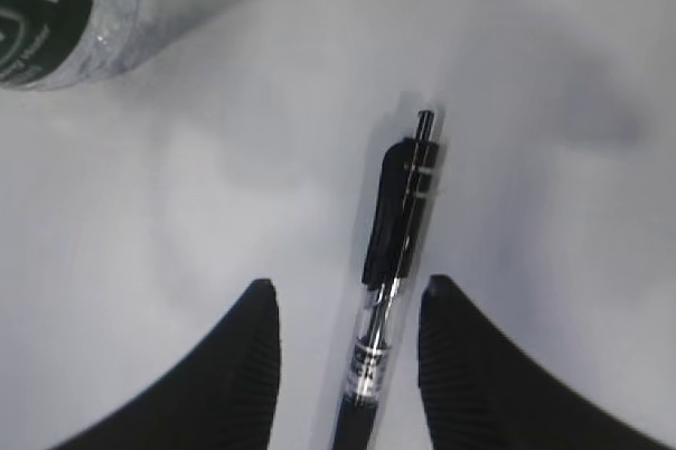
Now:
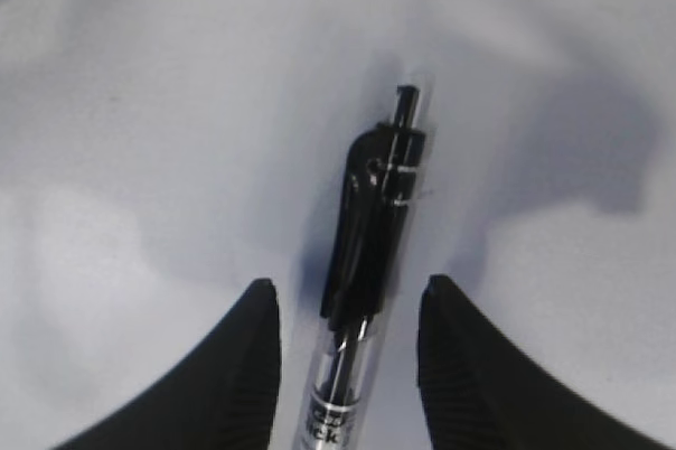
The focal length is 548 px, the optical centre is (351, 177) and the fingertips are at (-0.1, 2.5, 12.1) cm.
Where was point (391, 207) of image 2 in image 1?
[412, 198]
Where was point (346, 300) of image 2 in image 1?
[381, 269]
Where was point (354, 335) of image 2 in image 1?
[386, 293]
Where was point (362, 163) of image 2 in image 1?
[391, 166]
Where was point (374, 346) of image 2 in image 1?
[403, 308]
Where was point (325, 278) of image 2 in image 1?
[366, 253]
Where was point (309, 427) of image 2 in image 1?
[352, 367]
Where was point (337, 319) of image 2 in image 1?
[374, 282]
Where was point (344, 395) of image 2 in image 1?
[379, 341]
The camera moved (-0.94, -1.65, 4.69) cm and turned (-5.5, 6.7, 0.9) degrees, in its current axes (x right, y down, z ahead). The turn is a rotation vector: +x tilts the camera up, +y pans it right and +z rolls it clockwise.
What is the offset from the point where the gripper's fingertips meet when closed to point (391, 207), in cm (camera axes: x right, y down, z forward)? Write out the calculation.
Same point in image 1: (412, 198)
Lens distortion: small
Without the rotation = (412, 198) rotated by (5.5, -6.7, -0.9) degrees = (348, 145)
Disparity in y = 145 − 207 = -62 px
Pixels from centre = 145 − 177 = -32 px
Depth = (focal length × move down − pixels from centre × move ahead) ÷ disparity = (548 × (-1.65) − (-32) × 4.69) ÷ (-62) = (-904.2 − (-150.08)) ÷ (-62) = -754.12 ÷ (-62) = 12.2 cm
Right of the camera = (x − centre x) × depth ÷ focal length = (391 − 351) × 12.2 ÷ 548 = 0.9 cm
Down from the camera = (y − centre y) × depth ÷ focal length = (207 − 177) × 12.2 ÷ 548 = 0.7 cm
From the fingertips = (right, down, depth) − fingertips = (0.9, 0.7, 12.2) − (-0.1, 2.5, 12.1) = (1.0, -1.8, 0.1) cm
Is that point where the fingertips would close? maybe
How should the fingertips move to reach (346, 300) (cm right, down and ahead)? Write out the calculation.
Same point in image 1: (381, 269)
Lens distortion: small
Without the rotation = (381, 269) rotated by (5.5, -6.7, -0.9) degrees = (318, 216)
Disparity in y = 216 − 300 = -84 px
Pixels from centre = 216 − 177 = 39 px
Depth = (focal length × move down − pixels from centre × move ahead) ÷ disparity = (548 × (-1.65) − 39 × 4.69) ÷ (-84) = (-904.2 − 182.91) ÷ (-84) = -1087.11 ÷ (-84) = 12.9 cm
Right of the camera = (x − centre x) × depth ÷ focal length = (346 − 351) × 12.9 ÷ 548 = -0.1 cm
Down from the camera = (y − centre y) × depth ÷ focal length = (300 − 177) × 12.9 ÷ 548 = 2.9 cm
From the fingertips = (right, down, depth) − fingertips = (-0.1, 2.9, 12.9) − (-0.1, 2.5, 12.1) = (0.0, 0.4, 0.8) cm
Is that point where the fingertips would close? maybe
